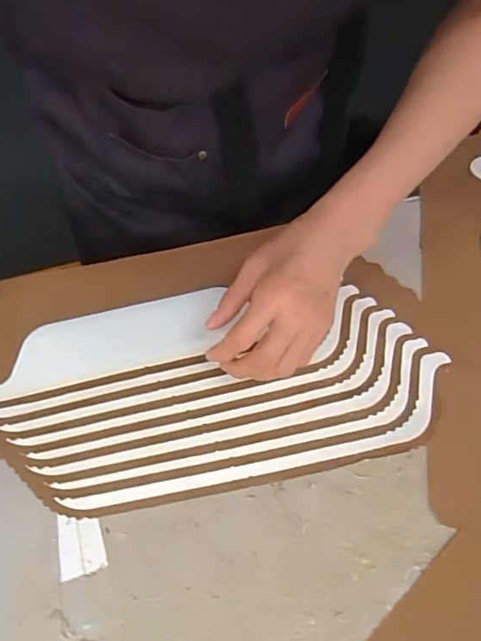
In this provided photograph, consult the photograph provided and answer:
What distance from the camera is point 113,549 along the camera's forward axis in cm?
35.5

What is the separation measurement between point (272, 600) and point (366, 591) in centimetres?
6.6

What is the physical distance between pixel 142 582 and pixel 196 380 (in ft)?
0.514

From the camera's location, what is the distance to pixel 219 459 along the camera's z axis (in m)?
0.397

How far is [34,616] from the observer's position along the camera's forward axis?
1.077ft

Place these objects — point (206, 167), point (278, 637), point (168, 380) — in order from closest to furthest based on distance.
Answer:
point (278, 637) → point (168, 380) → point (206, 167)

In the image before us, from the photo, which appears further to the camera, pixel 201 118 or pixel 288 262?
pixel 201 118

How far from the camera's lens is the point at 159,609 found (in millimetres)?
336

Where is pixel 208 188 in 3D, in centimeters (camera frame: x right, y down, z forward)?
(-3.4, -13.5, 50.9)

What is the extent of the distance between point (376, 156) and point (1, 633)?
16.91 inches

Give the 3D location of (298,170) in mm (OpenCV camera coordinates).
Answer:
(63, -166, 559)

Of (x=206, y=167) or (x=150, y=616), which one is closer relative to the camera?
(x=150, y=616)

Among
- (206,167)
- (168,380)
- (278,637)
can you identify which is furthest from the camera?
(206,167)

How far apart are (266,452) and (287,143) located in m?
0.304

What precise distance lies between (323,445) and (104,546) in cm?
18.5

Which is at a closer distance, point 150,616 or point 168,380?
point 150,616

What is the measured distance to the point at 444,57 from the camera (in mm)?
367

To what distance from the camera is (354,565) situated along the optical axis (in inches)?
14.12

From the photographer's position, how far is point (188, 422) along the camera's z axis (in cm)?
40.8

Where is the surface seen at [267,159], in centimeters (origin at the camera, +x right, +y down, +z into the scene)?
(2.7, -16.4, 51.4)

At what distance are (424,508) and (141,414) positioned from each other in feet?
0.756

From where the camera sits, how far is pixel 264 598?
344mm

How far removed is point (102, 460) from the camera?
0.388 metres
